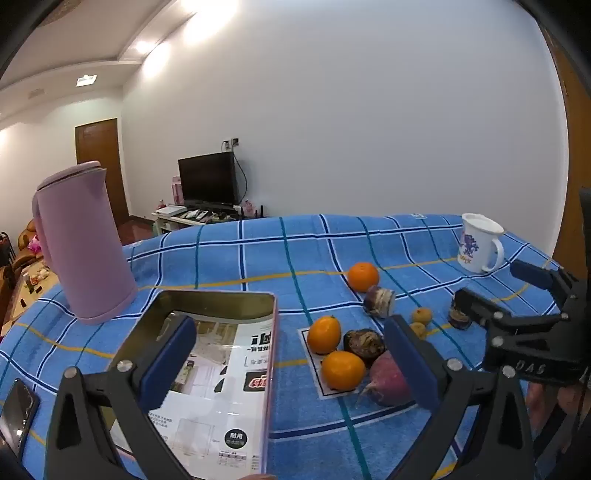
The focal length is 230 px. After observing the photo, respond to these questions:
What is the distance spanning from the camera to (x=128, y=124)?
2.593 m

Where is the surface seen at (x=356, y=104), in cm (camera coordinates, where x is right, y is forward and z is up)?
(40.5, 111.2, 89.7)

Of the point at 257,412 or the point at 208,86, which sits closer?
the point at 257,412

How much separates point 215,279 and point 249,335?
135 millimetres

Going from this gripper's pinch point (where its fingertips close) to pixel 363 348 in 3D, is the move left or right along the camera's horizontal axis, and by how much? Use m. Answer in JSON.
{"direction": "right", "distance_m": 0.071}

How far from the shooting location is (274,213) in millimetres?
1741

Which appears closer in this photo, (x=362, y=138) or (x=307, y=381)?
(x=307, y=381)

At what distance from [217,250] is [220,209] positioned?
152.2 cm

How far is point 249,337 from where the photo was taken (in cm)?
23.9

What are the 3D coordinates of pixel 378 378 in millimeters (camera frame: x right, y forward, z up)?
(71, 149, -100)

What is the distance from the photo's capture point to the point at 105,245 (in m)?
0.247

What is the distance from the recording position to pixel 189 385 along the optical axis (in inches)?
6.93

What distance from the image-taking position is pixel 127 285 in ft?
0.963

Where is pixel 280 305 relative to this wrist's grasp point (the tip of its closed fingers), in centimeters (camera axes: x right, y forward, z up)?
(-1.2, 16.2, -3.6)

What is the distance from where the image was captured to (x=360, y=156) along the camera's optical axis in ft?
4.076

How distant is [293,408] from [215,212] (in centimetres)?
180.7

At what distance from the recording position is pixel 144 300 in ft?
0.977

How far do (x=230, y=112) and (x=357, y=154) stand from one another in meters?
1.128

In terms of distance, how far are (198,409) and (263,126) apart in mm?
1727

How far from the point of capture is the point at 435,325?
234 millimetres

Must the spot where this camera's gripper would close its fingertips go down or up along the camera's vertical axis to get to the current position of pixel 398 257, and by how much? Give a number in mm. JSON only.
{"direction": "up", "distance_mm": 25}

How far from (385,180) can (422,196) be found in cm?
24.1

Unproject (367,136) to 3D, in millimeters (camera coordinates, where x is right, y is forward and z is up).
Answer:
(467, 1169, 695)

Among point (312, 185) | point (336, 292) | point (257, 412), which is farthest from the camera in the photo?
point (312, 185)

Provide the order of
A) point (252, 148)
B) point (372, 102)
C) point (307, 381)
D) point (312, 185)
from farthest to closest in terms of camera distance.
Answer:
1. point (252, 148)
2. point (312, 185)
3. point (372, 102)
4. point (307, 381)

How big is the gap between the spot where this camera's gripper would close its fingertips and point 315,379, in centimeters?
10.7
